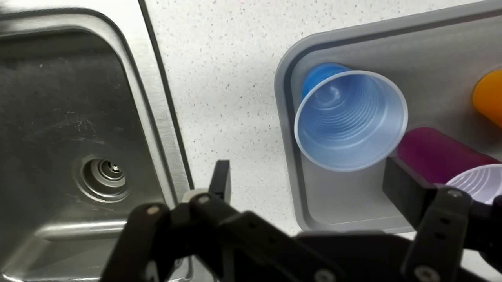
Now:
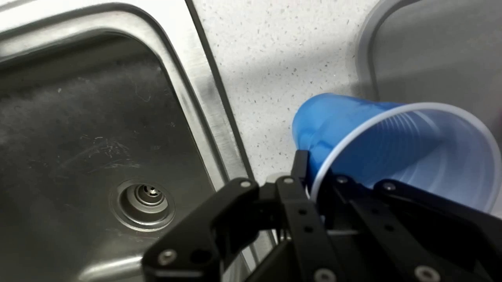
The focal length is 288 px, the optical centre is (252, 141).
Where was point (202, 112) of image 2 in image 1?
[150, 106]
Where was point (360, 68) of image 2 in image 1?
[280, 93]
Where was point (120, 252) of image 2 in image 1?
[77, 217]
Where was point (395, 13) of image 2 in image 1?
[310, 54]
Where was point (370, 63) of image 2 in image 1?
[288, 90]
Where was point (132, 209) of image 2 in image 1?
[93, 180]
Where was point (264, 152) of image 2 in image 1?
[199, 147]
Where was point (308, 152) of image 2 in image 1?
moved
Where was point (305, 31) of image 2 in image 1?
[238, 56]
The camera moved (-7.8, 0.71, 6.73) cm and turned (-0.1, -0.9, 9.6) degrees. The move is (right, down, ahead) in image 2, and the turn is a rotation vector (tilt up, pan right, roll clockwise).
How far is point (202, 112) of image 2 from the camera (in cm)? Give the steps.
Match in image 1: (150, 106)
Lens distortion: small
With the camera's turn undone = (150, 106) rotated by (0.1, 0.9, -9.6) degrees = (151, 123)
Parallax in x = 151 - 202 = -51 px
Pixels from centre = 151 - 252 = -101 px
Depth = (focal length * move right - pixels from centre * move ahead) / parallax = (288 * (-7.8) - (-101) * 6.73) / (-51) = (-2246.4 - (-679.73)) / (-51) = -1566.67 / (-51) = 30.7 cm
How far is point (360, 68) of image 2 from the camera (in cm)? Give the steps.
Match in image 1: (280, 93)
Lens distortion: small
With the camera's turn undone = (280, 93) rotated by (0.1, 0.9, -9.6) degrees = (276, 88)
Parallax in x = 276 - 360 = -84 px
Pixels from centre = 276 - 252 = 24 px
Depth = (focal length * move right - pixels from centre * move ahead) / parallax = (288 * (-7.8) - 24 * 6.73) / (-84) = (-2246.4 - 161.52) / (-84) = -2407.92 / (-84) = 28.7 cm
